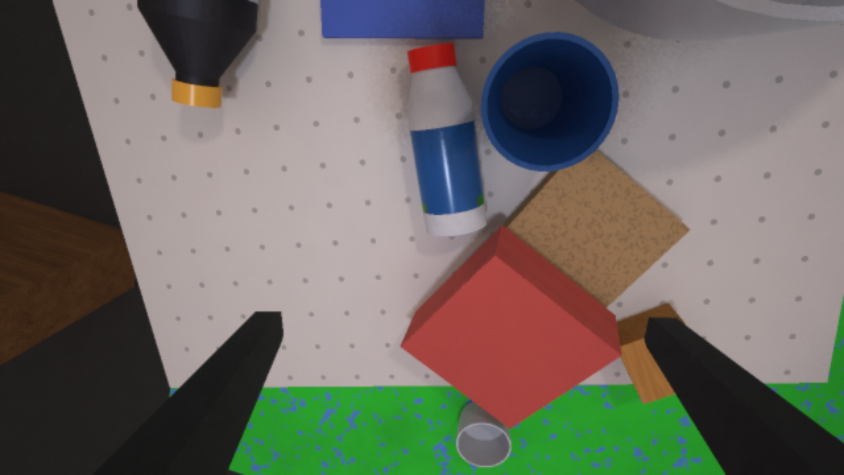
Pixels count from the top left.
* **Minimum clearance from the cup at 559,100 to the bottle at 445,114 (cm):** 1.3
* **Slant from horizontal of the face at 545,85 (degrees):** 0
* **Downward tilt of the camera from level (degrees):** 70
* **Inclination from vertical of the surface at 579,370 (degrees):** 78
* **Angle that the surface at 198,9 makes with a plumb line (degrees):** 60
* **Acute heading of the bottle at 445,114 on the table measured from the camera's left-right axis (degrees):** 81
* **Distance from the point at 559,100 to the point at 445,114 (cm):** 8.3
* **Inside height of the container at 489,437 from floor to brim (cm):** 2.7
